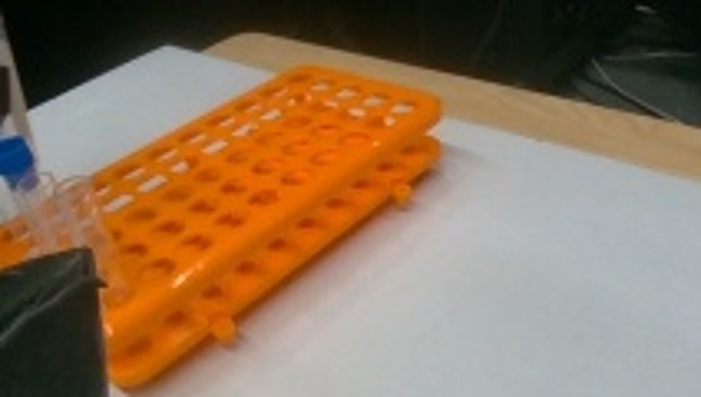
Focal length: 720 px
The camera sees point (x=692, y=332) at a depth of 310 millimetres.
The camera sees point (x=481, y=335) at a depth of 327 millimetres.
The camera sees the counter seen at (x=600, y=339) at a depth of 316 millimetres.
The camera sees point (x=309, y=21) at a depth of 1779 millimetres.
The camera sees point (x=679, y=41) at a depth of 2033 millimetres.
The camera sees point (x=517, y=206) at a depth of 409 millimetres.
